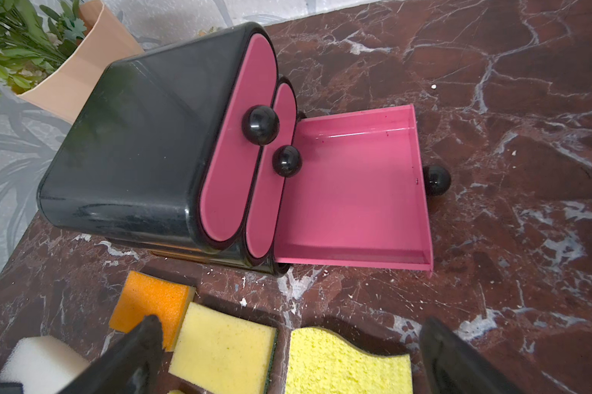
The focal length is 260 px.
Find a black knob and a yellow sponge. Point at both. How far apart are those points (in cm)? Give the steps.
Black knob: at (259, 118), depth ≈ 20.2 cm
Yellow sponge: at (335, 374), depth ≈ 23.0 cm
Difference across the image ≈ 21.7 cm
Depth difference = 23.0 - 20.2 = 2.8 cm
Total distance = √(difference across the image² + depth difference²) = √(21.7² + 2.8²) = 21.9 cm
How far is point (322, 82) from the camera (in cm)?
41.5
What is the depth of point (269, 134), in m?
0.204
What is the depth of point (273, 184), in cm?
25.8
